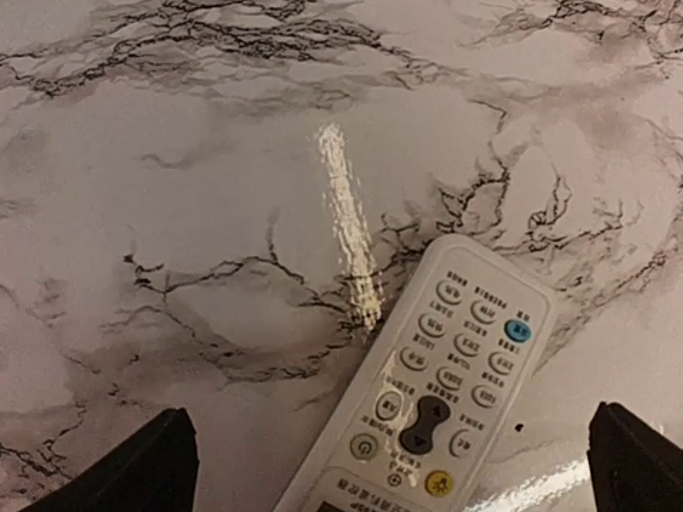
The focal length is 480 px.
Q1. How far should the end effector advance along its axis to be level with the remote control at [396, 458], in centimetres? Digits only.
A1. 2.0

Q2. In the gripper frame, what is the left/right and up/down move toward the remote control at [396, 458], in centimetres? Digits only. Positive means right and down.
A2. [0.1, 3.5]

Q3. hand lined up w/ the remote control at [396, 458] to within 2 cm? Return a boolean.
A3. False

